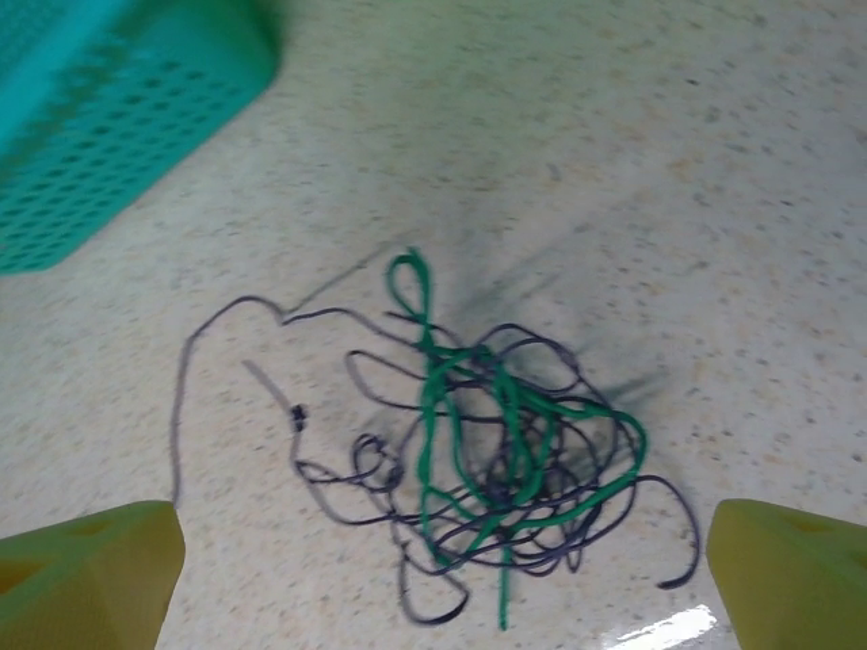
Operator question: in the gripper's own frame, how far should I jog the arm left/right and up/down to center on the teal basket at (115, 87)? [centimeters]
12.2 centimeters to the left and 6.7 centimeters up

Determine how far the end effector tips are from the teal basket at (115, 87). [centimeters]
20.3 centimeters

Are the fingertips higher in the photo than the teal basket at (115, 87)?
no

